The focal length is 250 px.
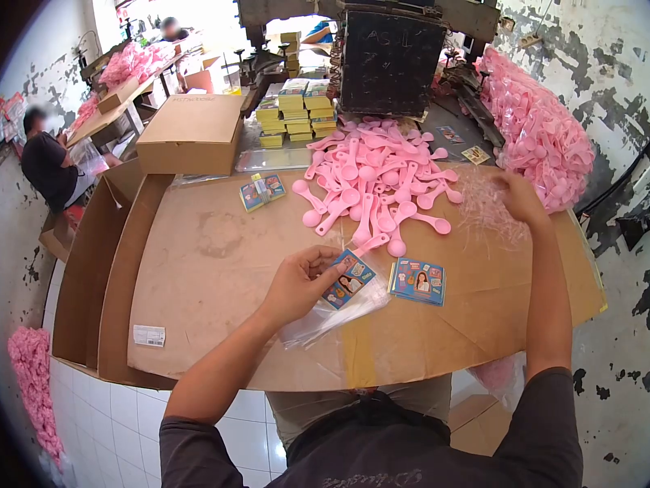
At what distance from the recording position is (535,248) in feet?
1.038

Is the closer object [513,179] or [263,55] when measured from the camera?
[513,179]

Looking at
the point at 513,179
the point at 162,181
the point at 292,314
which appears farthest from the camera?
the point at 162,181

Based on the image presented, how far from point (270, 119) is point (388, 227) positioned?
1.300ft

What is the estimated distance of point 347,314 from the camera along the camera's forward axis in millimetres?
398

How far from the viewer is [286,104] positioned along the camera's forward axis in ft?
1.719

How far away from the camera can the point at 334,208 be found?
0.485 m

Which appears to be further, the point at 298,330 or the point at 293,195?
the point at 293,195

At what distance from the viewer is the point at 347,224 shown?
1.586ft

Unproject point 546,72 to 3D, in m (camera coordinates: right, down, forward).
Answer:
(1.135, -0.919, 0.671)

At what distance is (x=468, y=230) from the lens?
1.517 ft

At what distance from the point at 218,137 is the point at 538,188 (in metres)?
0.770

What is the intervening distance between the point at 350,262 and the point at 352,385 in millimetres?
193

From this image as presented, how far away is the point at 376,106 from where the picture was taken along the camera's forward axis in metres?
0.496

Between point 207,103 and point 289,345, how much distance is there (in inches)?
24.68

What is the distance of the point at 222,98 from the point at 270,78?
7.12 inches

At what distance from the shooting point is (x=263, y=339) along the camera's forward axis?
0.329 m

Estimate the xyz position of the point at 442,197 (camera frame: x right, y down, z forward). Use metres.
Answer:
(0.259, -0.104, 0.506)

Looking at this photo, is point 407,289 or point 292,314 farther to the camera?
point 407,289

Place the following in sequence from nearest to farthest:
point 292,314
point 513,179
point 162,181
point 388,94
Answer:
point 292,314, point 513,179, point 388,94, point 162,181

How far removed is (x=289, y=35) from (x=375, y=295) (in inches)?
35.12

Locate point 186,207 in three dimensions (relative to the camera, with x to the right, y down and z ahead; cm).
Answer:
(-33.3, -8.5, 52.7)

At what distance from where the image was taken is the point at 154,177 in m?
0.579
